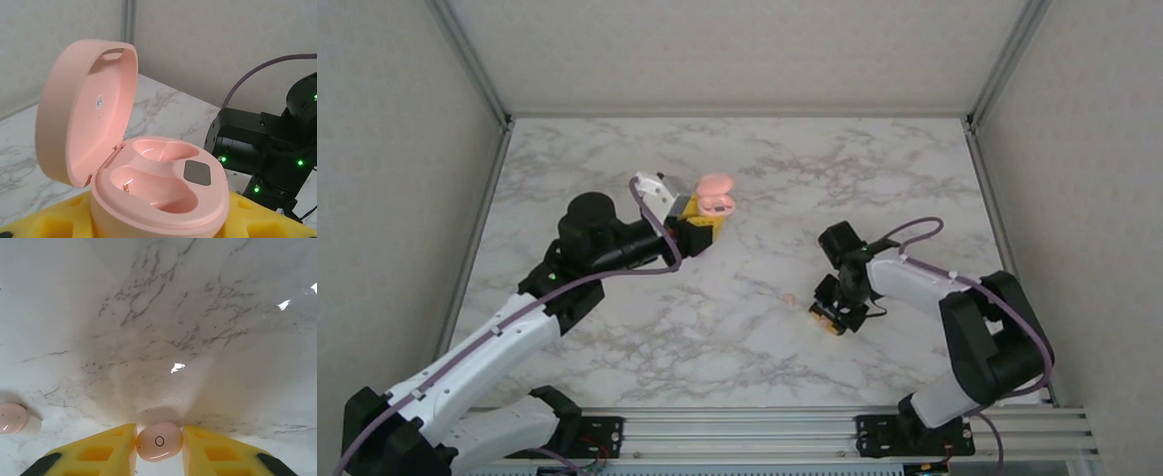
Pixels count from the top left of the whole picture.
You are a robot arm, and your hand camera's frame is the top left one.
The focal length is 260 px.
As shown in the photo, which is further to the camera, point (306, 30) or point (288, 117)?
point (306, 30)

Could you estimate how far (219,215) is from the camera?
63 mm

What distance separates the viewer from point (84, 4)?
674 mm

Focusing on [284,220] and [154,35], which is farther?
[154,35]

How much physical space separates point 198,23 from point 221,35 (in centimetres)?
7.7

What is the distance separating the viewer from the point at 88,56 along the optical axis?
0.198 ft

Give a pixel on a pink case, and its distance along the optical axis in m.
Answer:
[159,227], 0.056 m

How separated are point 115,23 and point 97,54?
81.2cm

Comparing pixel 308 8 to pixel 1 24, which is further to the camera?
pixel 308 8

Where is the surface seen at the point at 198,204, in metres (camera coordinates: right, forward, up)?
(0.010, 0.063, -0.021)

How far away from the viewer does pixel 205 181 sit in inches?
2.98

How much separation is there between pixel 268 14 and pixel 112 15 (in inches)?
17.27

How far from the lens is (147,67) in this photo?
2.948ft

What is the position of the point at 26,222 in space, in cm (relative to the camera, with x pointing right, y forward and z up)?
(-3.4, 6.4, -2.6)

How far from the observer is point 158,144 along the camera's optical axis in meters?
0.103

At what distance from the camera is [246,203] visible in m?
0.076

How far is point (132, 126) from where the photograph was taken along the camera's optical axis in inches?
24.06

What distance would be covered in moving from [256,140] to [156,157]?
8.30 inches
